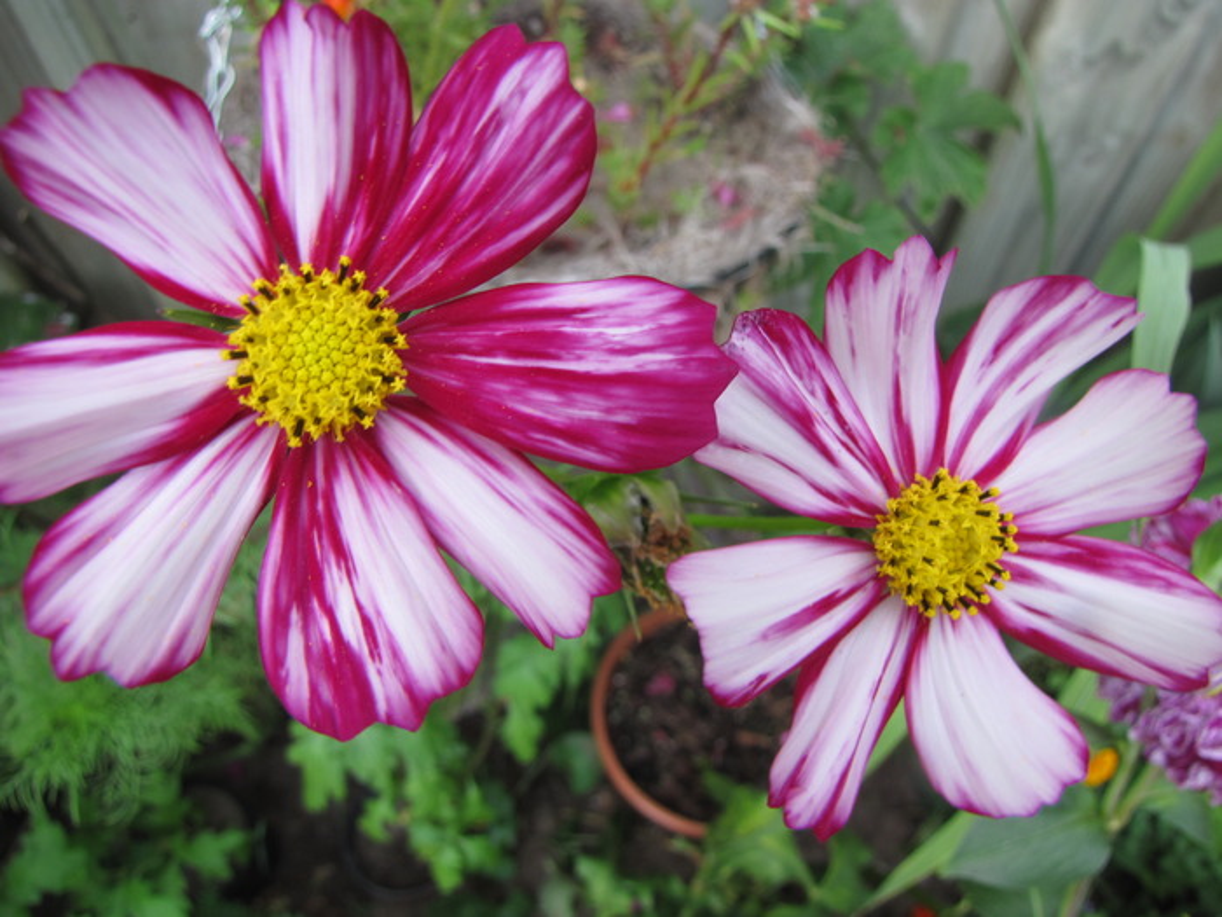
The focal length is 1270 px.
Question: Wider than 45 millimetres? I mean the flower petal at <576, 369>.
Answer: No.

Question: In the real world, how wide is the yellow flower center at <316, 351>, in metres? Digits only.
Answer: 0.019

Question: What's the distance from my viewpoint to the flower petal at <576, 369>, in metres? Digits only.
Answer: 0.132

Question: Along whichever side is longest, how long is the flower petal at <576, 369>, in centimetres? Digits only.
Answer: 3.3

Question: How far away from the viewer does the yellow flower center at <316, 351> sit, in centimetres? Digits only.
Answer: 14.2

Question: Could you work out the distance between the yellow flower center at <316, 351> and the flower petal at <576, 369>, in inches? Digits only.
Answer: 1.2

